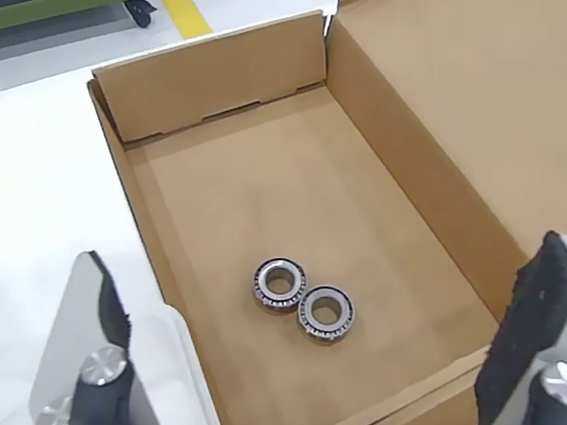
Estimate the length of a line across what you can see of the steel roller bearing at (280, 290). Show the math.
Actual size ≈ 3.8 cm
Edges: (280, 257), (280, 311)
Size in pixels = 311 - 257 = 54 px
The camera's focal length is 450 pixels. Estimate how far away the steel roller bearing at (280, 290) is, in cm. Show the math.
Depth = focal length · actual size / size in pixels = 450 · 3.8 / 54 = 31.7 cm
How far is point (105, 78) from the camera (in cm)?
34.4
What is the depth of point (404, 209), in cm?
36.6
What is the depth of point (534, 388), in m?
0.081
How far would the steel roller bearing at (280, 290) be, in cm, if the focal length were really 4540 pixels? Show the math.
Depth = focal length · actual size / size in pixels = 4540 · 3.8 / 54 = 319.5 cm
